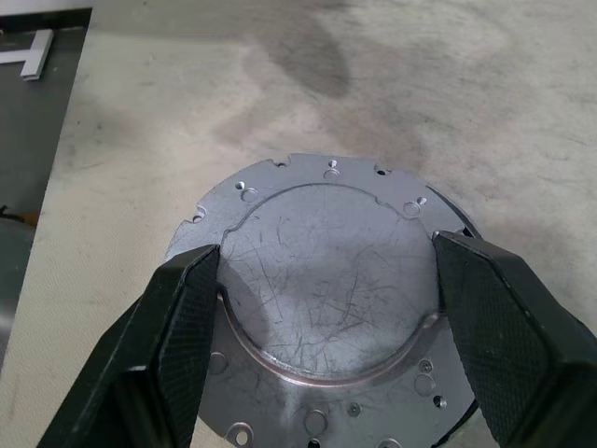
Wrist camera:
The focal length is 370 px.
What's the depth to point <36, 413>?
4.6 in
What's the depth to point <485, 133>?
6.8 in
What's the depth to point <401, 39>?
8.3 in
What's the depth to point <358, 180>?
4.5 in
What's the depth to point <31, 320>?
5.1 in
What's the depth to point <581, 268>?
5.5 in
